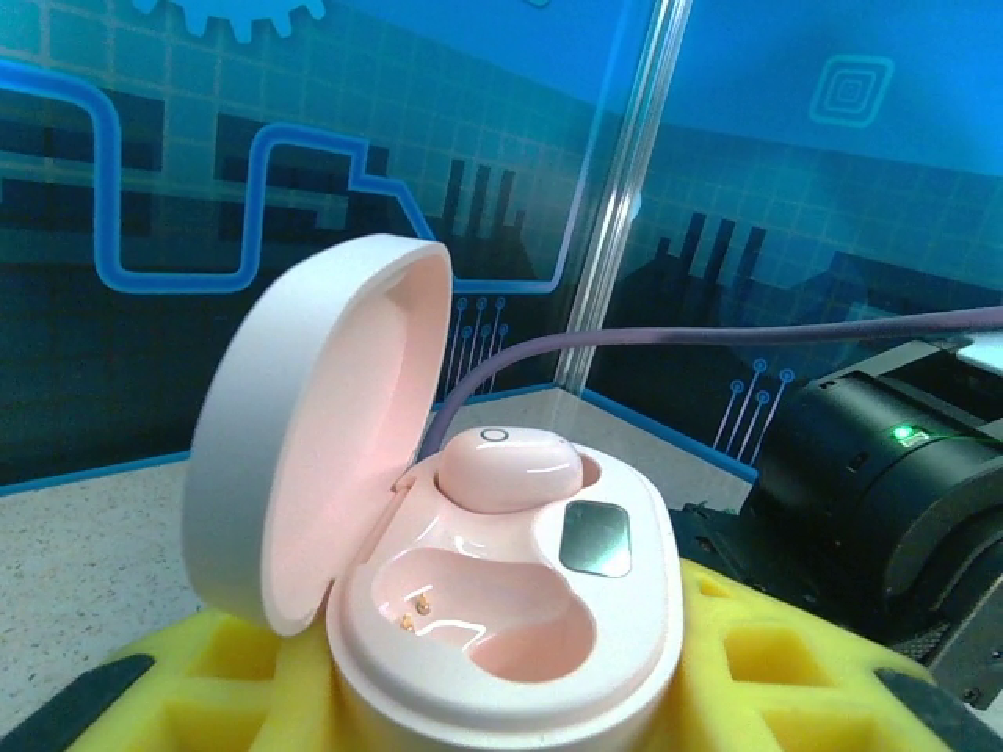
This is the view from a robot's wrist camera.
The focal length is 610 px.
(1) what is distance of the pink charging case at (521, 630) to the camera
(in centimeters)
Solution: 6.7 cm.
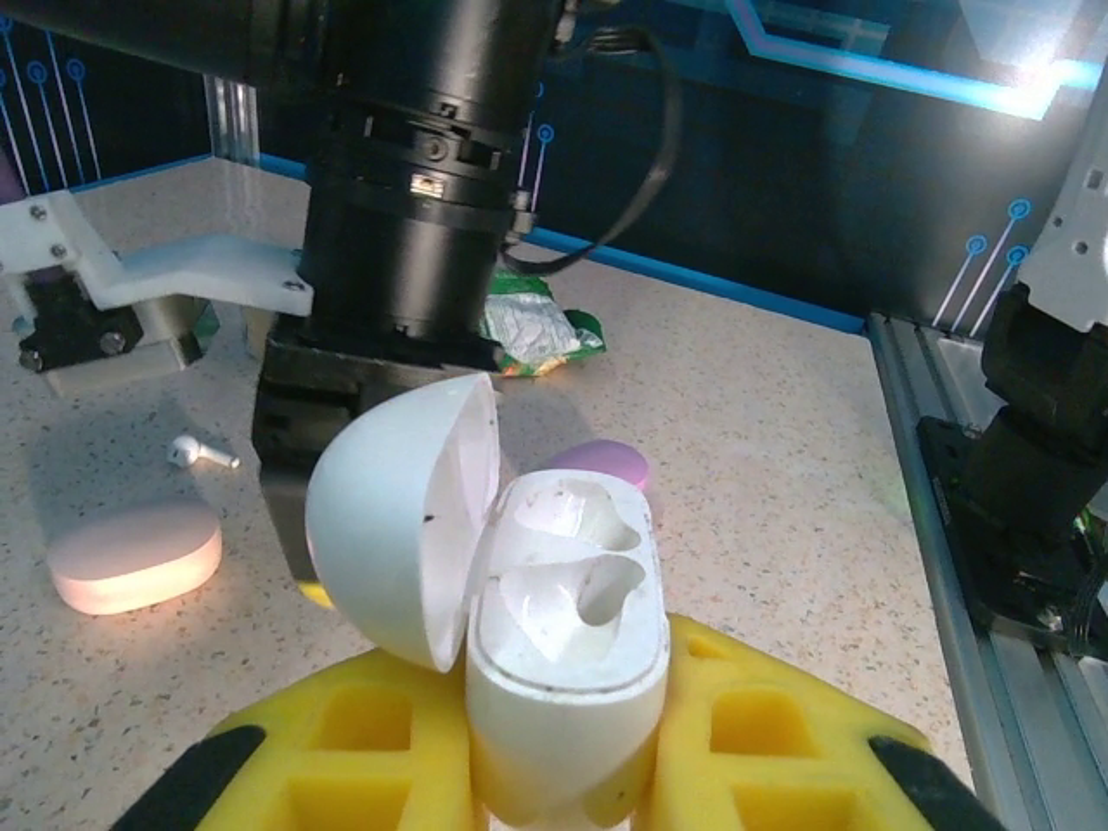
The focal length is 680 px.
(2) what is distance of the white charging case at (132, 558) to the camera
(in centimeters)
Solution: 25.3 cm.
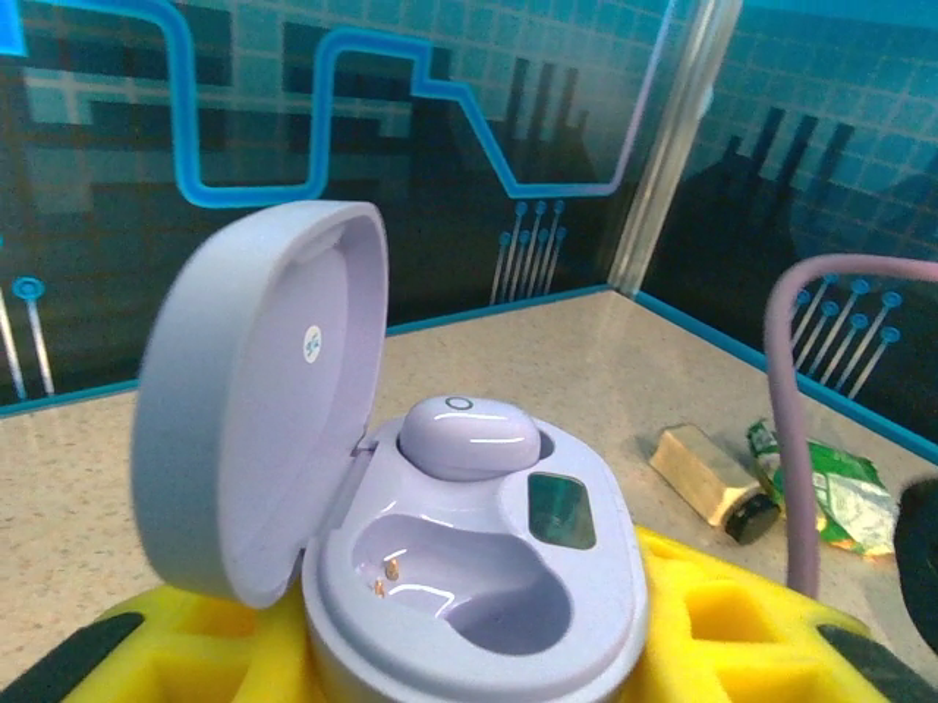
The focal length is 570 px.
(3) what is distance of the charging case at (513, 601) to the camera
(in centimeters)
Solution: 6.5 cm.
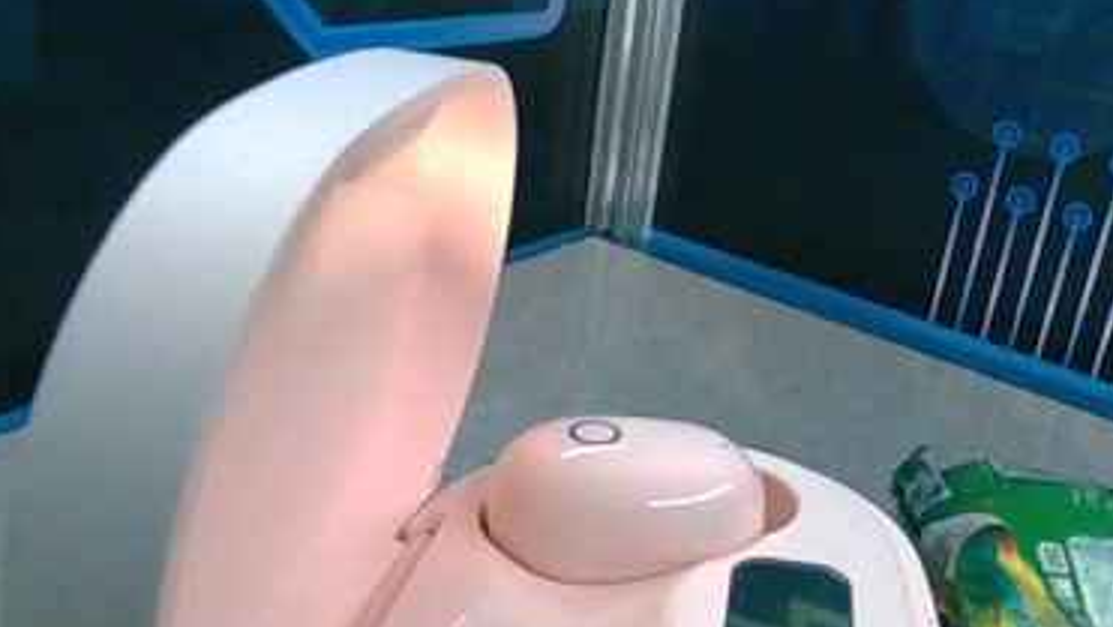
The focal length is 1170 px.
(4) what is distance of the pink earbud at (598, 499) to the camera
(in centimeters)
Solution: 8.5 cm.
